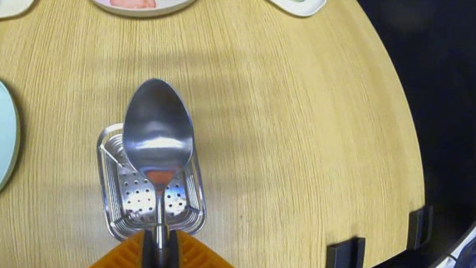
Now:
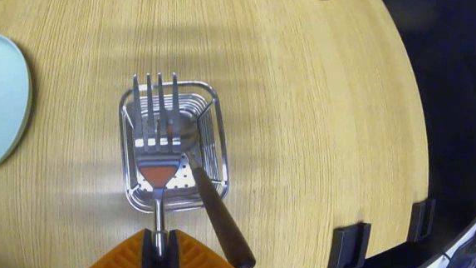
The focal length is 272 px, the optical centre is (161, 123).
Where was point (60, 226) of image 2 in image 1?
[55, 256]
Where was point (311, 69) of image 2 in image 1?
[293, 90]
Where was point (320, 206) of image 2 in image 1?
[310, 225]
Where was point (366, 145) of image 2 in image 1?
[355, 161]
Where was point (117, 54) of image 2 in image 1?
[101, 89]
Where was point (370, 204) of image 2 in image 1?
[363, 218]
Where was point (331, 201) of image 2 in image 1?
[322, 218]
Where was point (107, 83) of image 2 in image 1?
[92, 118]
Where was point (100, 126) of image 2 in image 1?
[87, 160]
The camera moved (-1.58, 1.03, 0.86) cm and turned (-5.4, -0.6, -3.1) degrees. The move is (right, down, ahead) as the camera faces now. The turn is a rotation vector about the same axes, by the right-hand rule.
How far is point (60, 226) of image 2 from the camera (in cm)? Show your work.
Match in image 1: (55, 256)
Lens distortion: too large to triangulate
Depth by eye ≈ 27.7 cm
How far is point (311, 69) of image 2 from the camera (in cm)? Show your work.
Match in image 1: (293, 90)
Lens distortion: too large to triangulate
Depth by eye ≈ 31.4 cm
